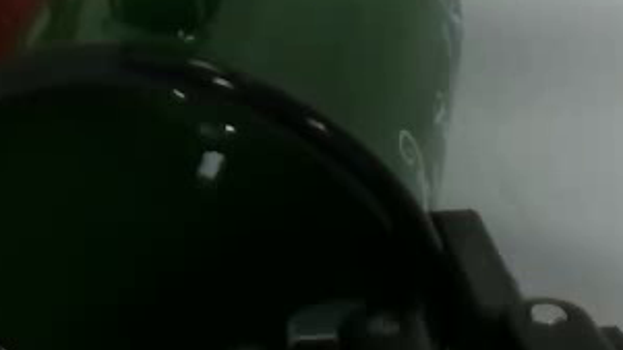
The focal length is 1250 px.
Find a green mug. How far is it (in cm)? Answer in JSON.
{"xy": [201, 158], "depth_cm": 22.0}
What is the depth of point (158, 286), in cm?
22.3
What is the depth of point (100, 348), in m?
0.220
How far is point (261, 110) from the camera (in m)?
0.158
